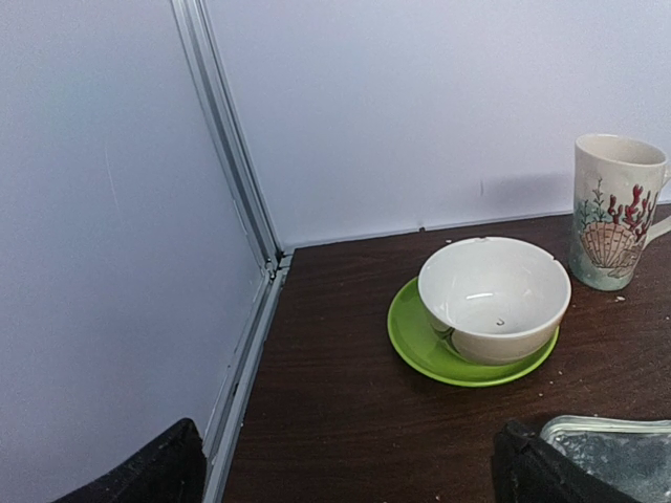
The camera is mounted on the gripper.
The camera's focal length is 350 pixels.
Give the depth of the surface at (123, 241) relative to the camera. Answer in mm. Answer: 240 mm
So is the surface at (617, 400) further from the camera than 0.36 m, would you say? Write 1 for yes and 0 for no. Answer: 0
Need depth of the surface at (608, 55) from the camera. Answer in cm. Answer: 32.0 cm
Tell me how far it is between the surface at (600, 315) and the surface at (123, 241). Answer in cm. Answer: 42.2 cm
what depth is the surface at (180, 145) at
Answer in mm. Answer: 333 mm
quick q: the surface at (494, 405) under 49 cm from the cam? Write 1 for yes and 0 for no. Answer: 1
